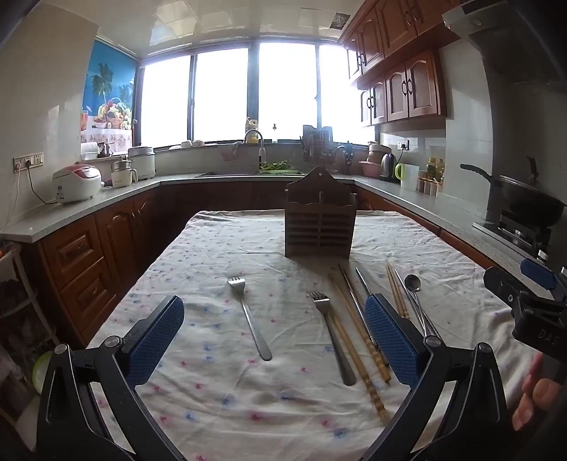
(1) Tell me whether pixel [150, 205] is closer to the camera than pixel [396, 327].
[1] Yes
[2] No
Solution: [2] No
(2) Pixel [192, 323] is how far from the camera?
[1] 27 centimeters
[2] 15 centimeters
Solution: [1] 27 centimeters
(3) Could you figure out which of pixel [105, 196] and pixel [351, 380] is farther away?
[1] pixel [105, 196]
[2] pixel [351, 380]
Solution: [1] pixel [105, 196]
(4) which one closer to camera, pixel [429, 321] or pixel [233, 121]?
[1] pixel [233, 121]
[2] pixel [429, 321]
Solution: [2] pixel [429, 321]
